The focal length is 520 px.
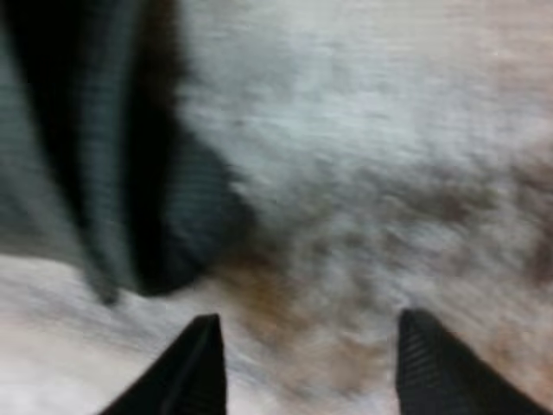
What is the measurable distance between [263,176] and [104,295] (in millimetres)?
70

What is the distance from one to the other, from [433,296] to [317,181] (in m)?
0.04

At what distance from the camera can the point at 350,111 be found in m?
0.12

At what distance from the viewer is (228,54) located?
12.5cm

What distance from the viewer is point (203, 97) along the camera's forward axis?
0.13 metres

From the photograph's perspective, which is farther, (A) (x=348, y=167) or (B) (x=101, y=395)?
(B) (x=101, y=395)

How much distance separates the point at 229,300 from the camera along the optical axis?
14.8cm

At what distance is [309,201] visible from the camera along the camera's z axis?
5.08 inches

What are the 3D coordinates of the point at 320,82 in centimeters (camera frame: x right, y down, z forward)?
(0.8, -3.0, 11.9)

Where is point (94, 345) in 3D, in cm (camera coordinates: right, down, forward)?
(-6.2, 4.3, 17.5)

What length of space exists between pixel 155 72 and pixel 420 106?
65mm

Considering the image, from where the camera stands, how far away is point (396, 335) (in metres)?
0.13

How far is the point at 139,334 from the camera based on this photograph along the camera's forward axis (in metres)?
0.17

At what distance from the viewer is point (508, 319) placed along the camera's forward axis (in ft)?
0.39

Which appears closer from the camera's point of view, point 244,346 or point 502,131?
point 502,131

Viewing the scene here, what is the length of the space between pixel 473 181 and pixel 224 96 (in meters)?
0.06

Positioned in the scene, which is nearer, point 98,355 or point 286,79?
point 286,79

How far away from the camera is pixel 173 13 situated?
0.413ft

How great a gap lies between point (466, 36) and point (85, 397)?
0.17 metres

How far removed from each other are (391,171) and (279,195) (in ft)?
0.09

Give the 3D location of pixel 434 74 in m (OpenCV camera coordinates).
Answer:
(0.031, -0.029, 0.110)
